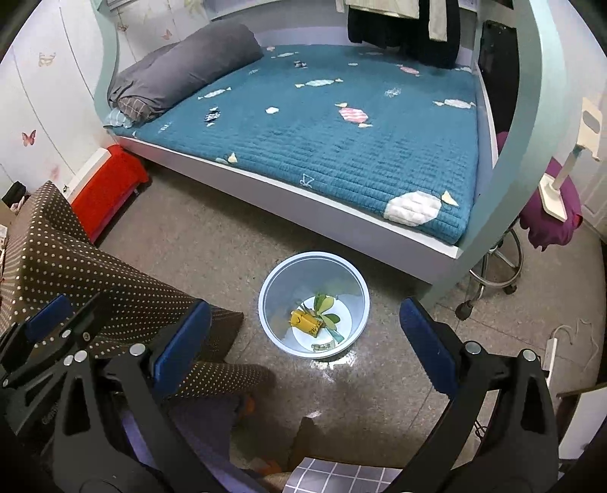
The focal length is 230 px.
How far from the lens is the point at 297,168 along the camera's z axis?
1.576ft

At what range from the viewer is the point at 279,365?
657mm

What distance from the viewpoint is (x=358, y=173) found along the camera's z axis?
17.14 inches

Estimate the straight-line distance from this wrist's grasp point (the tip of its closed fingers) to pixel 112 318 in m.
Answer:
0.31

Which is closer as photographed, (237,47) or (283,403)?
(283,403)

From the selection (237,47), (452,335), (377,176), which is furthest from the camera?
(237,47)

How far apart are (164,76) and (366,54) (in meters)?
1.03

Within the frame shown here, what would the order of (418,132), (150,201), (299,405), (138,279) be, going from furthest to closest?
(150,201), (299,405), (418,132), (138,279)

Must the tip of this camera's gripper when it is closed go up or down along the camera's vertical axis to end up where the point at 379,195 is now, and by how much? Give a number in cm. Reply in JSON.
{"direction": "up", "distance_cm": 10.5}

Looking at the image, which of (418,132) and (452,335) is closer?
(452,335)

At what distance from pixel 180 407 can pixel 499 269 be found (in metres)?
1.04

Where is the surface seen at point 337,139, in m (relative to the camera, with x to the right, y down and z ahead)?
(0.074, -0.219, 0.512)

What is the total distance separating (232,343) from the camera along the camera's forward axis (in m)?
0.70

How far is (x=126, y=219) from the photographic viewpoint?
1.15 m

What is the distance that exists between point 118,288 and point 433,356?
37.5 centimetres

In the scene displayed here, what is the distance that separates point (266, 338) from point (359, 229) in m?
0.49

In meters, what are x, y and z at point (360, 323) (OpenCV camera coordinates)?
(0.115, 0.185, 0.452)

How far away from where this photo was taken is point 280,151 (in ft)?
1.70

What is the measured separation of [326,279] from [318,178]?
31.1 cm

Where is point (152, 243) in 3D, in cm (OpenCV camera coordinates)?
(-77.3, 5.0, 100.5)

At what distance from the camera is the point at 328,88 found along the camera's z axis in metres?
0.70

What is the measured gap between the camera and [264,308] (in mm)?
509

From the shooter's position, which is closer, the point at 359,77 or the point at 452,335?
the point at 452,335

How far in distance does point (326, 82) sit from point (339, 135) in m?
0.40

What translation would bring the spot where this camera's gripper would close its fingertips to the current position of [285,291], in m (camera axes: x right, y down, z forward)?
(-0.055, 0.121, 0.499)

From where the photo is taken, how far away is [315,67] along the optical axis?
87.0 cm

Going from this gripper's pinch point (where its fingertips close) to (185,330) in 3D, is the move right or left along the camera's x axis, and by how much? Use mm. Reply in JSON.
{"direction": "left", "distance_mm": 50}
